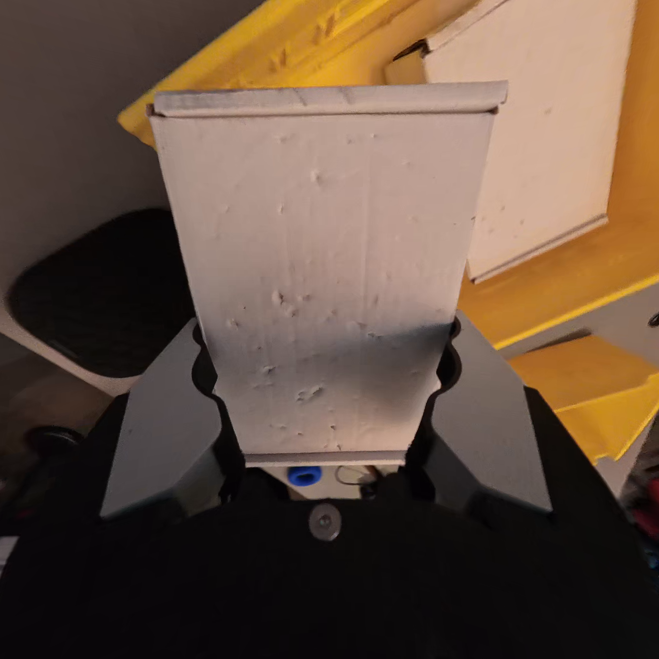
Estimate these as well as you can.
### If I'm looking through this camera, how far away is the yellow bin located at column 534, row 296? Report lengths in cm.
21.7 cm

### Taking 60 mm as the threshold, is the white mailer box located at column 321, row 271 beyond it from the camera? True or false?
true

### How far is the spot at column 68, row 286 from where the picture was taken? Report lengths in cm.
22.1 cm

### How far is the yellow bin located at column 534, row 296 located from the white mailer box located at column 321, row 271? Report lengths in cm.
19.9 cm

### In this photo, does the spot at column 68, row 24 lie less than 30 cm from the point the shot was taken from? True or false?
true

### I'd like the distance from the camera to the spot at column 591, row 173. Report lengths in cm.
18.6 cm

